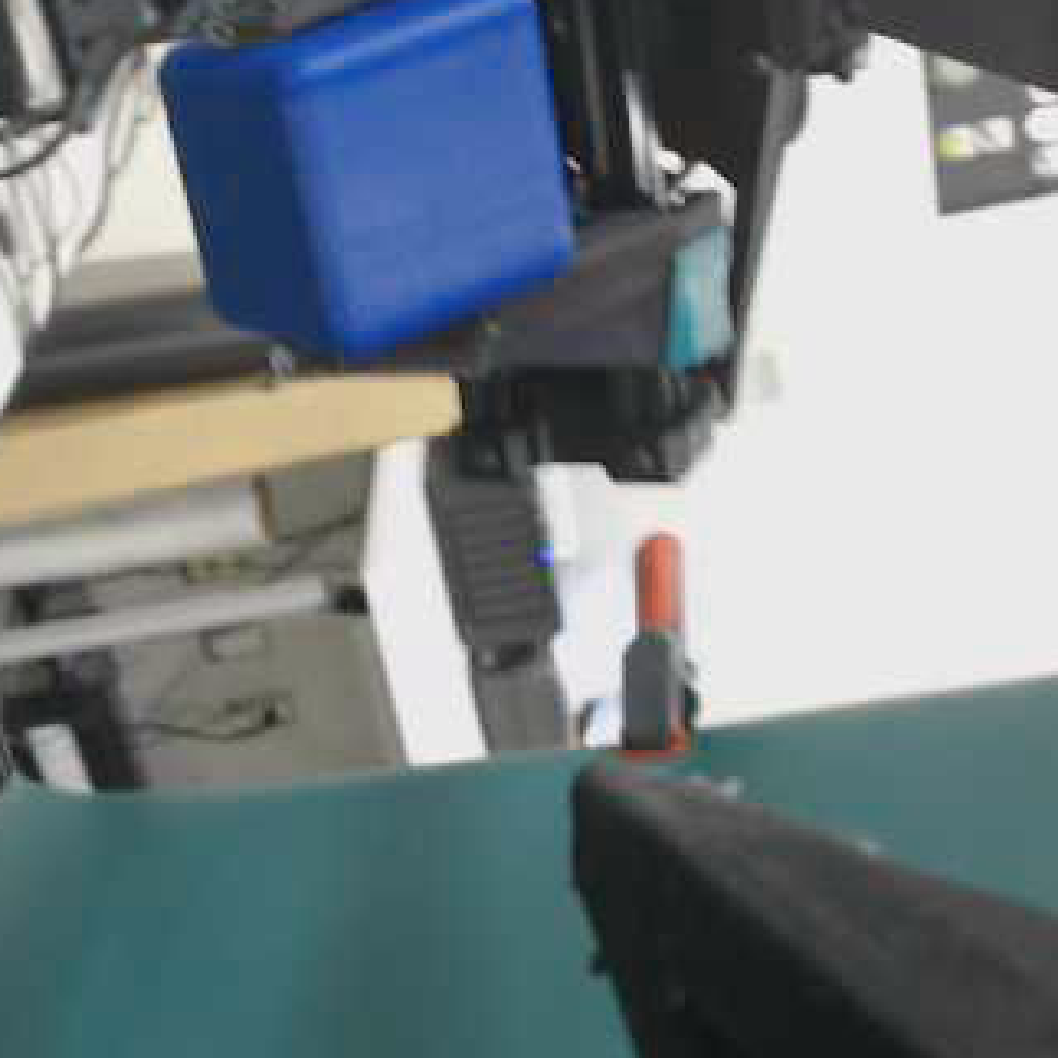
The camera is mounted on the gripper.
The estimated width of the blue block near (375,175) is 2.0 in.
